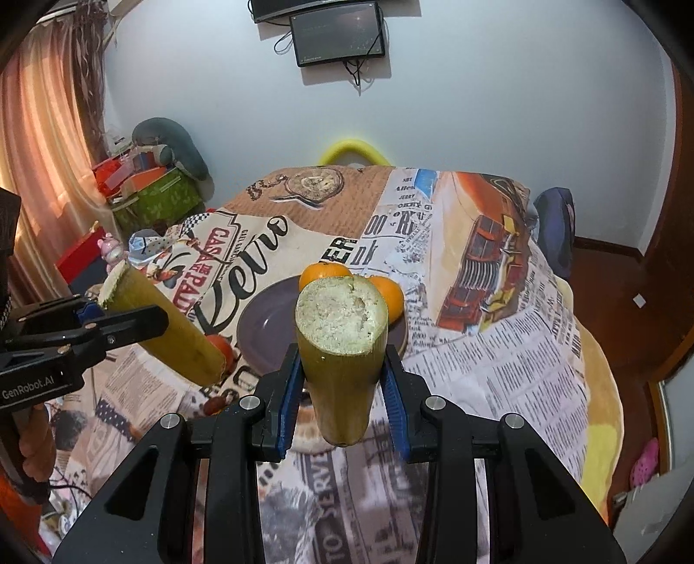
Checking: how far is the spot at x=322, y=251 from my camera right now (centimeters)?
43.9 centimeters, roughly.
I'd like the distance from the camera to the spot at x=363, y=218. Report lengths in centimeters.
It's about 48.5 centimeters away.
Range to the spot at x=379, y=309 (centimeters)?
That's 9.2 centimeters.
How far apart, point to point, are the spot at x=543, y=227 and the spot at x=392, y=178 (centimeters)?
Looks like 95.1 centimeters.
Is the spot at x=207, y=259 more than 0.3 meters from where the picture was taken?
yes
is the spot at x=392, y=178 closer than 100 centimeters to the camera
yes
